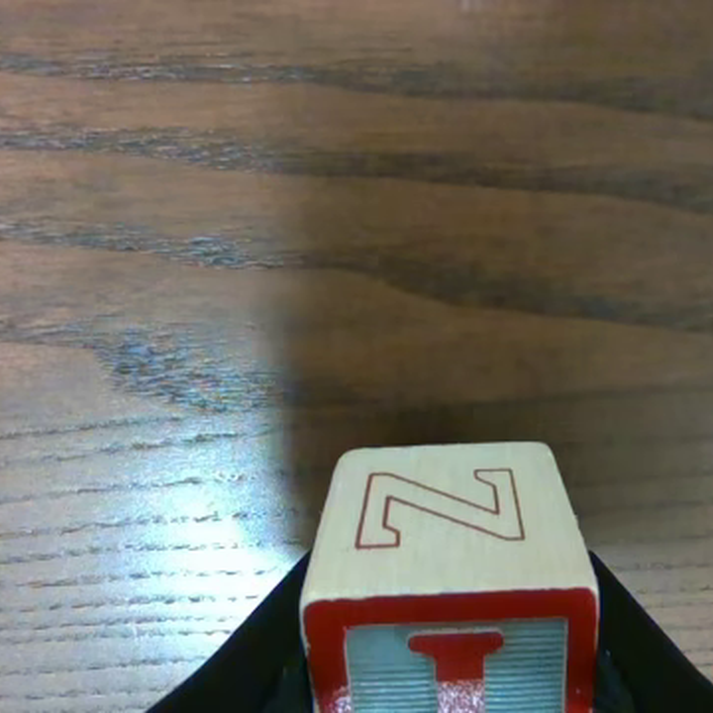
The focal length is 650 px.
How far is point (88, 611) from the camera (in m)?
0.104
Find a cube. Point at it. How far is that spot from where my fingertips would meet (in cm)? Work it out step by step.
Where the fingertips would meet: at (439, 584), depth: about 9.5 cm
Cube: at (448, 595), depth: about 6.6 cm
Forward = object depth - fingertip depth = 6.6 - 9.5 = -2.9 cm
Right of the fingertips: about 0.1 cm
Down from the fingertips: about -0.9 cm
Total distance = sqrt(forward^2 + right^2 + down^2) = sqrt((-2.9)^2 + 0.1^2 + (-0.9)^2) = 3.0 cm
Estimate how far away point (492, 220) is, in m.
0.092
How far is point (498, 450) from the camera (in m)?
0.087
